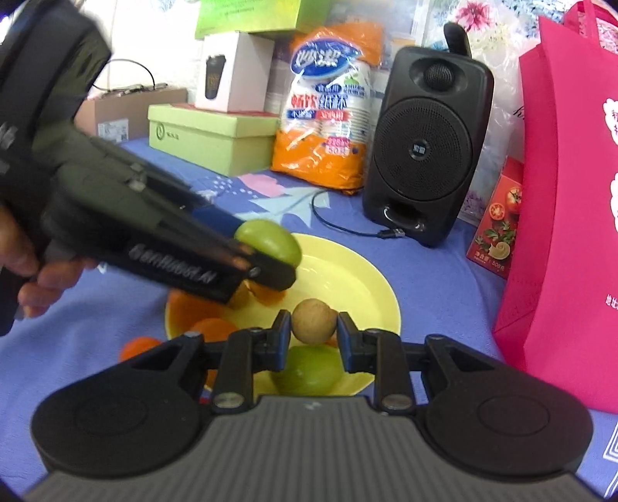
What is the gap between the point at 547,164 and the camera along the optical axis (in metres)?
0.181

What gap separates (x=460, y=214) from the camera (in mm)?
407

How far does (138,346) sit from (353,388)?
135 mm

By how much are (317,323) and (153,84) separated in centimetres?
90.1

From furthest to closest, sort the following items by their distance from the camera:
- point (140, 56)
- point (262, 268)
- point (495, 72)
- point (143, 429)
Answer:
point (140, 56) → point (495, 72) → point (262, 268) → point (143, 429)

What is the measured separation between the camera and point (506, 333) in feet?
0.650

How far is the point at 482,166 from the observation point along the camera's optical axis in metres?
0.360

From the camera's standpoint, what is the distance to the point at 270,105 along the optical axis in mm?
505

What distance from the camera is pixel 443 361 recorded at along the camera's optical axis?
72mm

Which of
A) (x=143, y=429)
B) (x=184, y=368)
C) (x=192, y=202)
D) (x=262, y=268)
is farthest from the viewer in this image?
(x=192, y=202)

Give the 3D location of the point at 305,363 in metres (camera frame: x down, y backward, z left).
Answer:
(0.066, -0.157, 0.003)

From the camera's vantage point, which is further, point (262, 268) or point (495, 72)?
point (495, 72)

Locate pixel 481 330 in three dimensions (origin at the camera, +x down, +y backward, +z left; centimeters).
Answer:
(7.5, -22.0, -15.5)

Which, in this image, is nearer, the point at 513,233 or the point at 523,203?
the point at 523,203

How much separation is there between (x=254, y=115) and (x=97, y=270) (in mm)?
321

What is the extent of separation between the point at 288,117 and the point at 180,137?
0.204 m

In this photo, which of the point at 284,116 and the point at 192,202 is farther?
the point at 284,116

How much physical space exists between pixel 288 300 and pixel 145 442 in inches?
7.83

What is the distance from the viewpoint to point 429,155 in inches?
11.07

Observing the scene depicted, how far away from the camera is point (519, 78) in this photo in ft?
0.872

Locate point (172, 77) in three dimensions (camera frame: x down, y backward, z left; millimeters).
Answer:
(-472, -628, 382)

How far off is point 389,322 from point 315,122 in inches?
11.77

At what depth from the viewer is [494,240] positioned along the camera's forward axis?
0.927 feet
